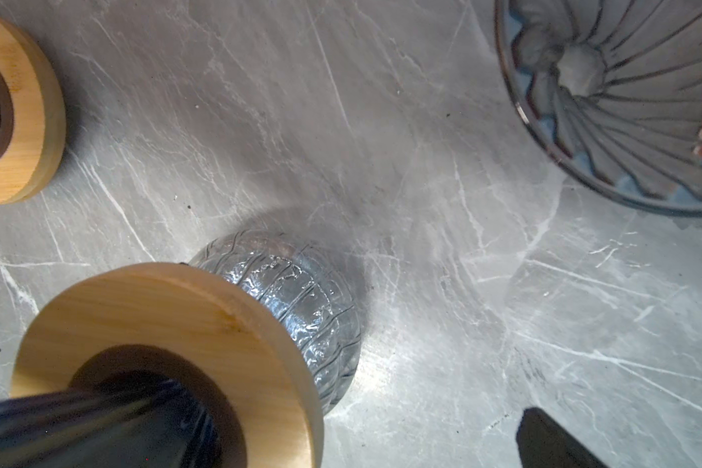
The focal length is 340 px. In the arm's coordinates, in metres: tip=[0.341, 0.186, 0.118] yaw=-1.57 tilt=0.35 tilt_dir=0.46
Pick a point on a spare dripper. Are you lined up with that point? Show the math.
Spare dripper: at (664, 73)
Spot straight below the gripper: (379, 297)
Gap right in the picture ≈ 0.133 m
Gap up in the picture ≈ 0.109 m
Picture right, in the arm's axes = (cos(yaw), sin(yaw)) = (cos(-1.57), sin(-1.57)) = (0.001, -1.000)
Picture up, in the arm's axes = (-sin(yaw), cos(yaw)) = (1.000, 0.001)
Move = gap right × picture right + gap up × picture up = 0.133 × (0.001, -1.000) + 0.109 × (1.000, 0.001) = (0.109, -0.133) m
New position = tip + move = (0.341, 0.186) + (0.109, -0.133) = (0.450, 0.053) m
Length of the move = √(0.109² + (-0.133)²) = 0.172 m
Lined up (within 0.02 m)? 0.172 ≥ 0.02, so no
